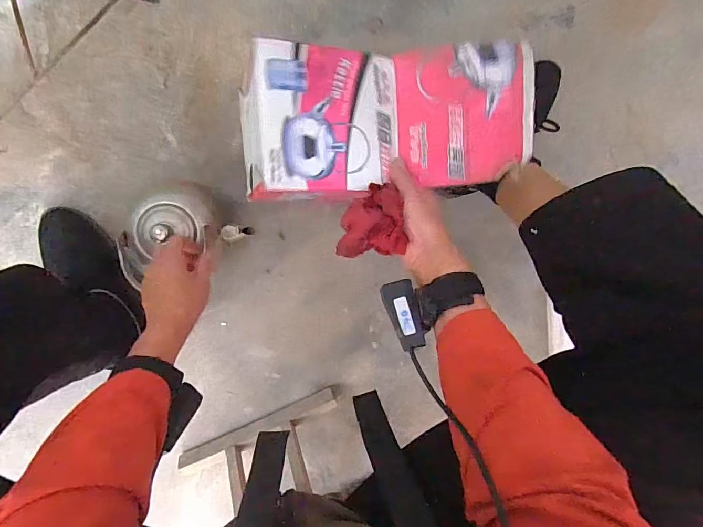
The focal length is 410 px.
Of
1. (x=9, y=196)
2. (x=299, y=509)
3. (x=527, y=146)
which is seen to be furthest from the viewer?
(x=9, y=196)

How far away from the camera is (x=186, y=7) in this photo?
2.014 feet

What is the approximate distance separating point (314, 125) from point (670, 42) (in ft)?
2.339

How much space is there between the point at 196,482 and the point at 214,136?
577 mm

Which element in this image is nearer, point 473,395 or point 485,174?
point 473,395

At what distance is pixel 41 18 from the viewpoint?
1.931ft

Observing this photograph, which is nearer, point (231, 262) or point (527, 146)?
point (527, 146)

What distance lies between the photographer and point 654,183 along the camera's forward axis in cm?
44.2

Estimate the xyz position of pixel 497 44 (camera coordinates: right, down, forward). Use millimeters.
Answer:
(164, -245, 459)

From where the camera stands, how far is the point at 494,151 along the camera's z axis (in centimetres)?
45.6

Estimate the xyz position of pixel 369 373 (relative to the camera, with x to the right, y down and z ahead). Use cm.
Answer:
(3.2, 19.5, 71.8)

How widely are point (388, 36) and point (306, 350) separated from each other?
0.542m

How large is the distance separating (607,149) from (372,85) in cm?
51.8

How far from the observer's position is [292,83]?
1.401 feet

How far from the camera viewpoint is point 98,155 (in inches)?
24.36

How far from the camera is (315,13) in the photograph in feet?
2.123

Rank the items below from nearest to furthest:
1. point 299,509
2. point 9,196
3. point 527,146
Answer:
point 299,509
point 527,146
point 9,196

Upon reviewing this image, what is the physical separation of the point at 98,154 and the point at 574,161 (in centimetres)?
79.9

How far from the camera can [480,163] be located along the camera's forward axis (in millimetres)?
455

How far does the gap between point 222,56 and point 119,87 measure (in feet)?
0.532

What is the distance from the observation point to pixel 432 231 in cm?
42.0

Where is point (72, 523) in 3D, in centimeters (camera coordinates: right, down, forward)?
(-17.9, 16.7, 25.7)
